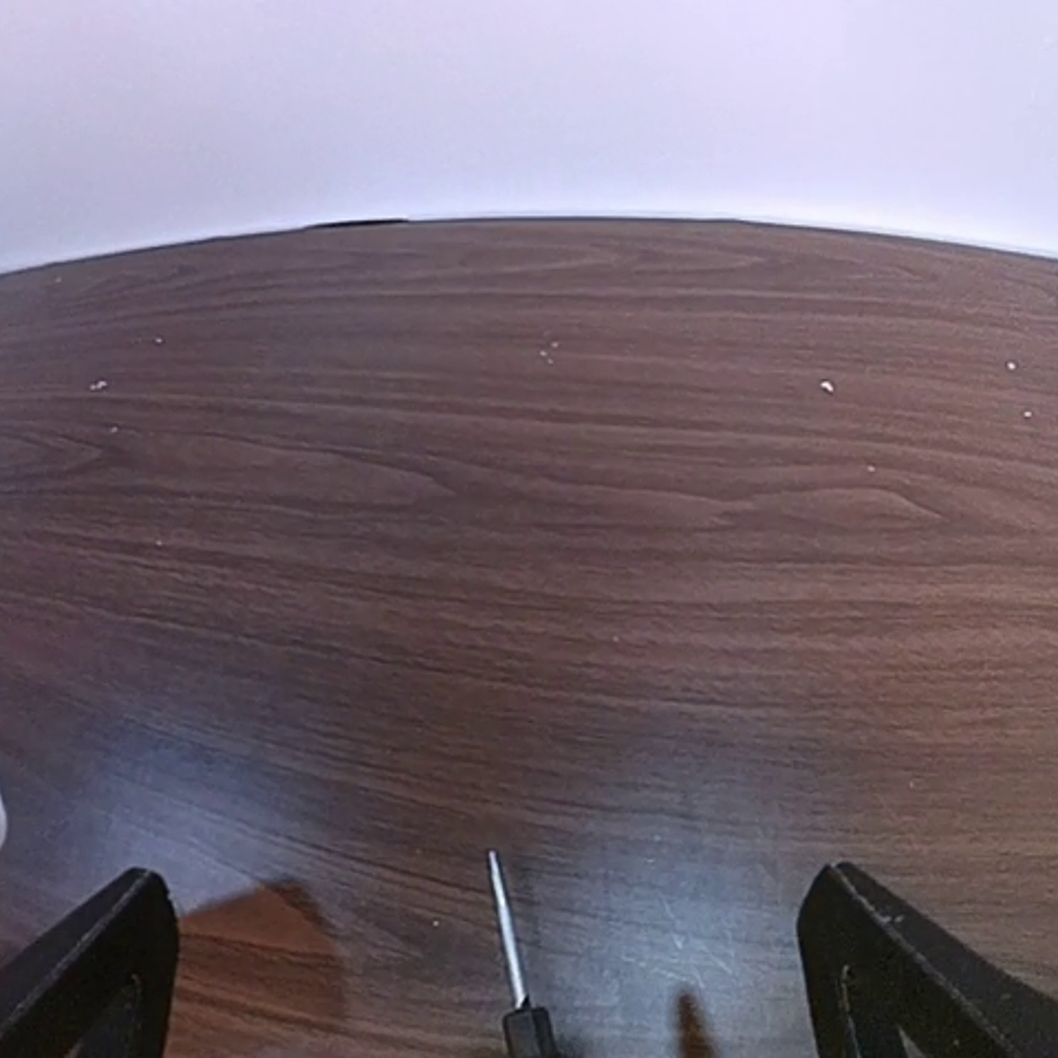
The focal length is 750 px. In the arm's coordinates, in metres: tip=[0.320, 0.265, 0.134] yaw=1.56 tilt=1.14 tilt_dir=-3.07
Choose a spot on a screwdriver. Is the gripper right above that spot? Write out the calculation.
Screwdriver: pixel (527, 1023)
Where the gripper would land: (570, 995)
Error right in the picture: about -0.011 m
Error up in the picture: about -0.008 m
Picture right, in the arm's axes = (cos(yaw), sin(yaw)) = (cos(1.56), sin(1.56)) = (0.011, 1.000)
Picture up, in the arm's axes = (-sin(yaw), cos(yaw)) = (-1.000, 0.011)
Move = error right * picture right + error up * picture up = -0.011 * (0.011, 1.000) + (-0.008) * (-1.000, 0.011) = (0.008, -0.011) m
Goal = tip + move = (0.320, 0.265) + (0.008, -0.011) = (0.328, 0.254) m
Length of the move = sqrt(0.008^2 + (-0.011)^2) = 0.014 m
Lined up (within 0.02 m)? 0.014 < 0.02, so yes
